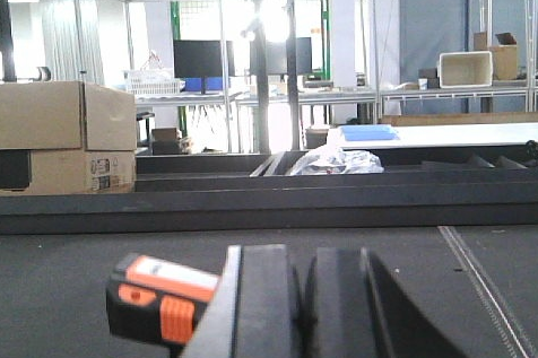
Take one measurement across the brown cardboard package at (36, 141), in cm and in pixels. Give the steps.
Real size ≈ 21.1 cm
Endpoints: (35, 84), (37, 194)
Apparent size = √((37 - 35)² + (194 - 84)²) = 110 px
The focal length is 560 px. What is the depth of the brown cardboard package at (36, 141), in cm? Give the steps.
Distance = focal length · real size / apparent size = 560 · 21.1 / 110 = 107.4 cm
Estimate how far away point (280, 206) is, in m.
1.04
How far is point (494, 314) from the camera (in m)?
0.67
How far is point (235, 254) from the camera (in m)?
0.11
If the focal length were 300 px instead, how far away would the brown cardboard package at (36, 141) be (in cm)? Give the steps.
Distance = focal length · real size / apparent size = 300 · 21.1 / 110 = 57.5 cm
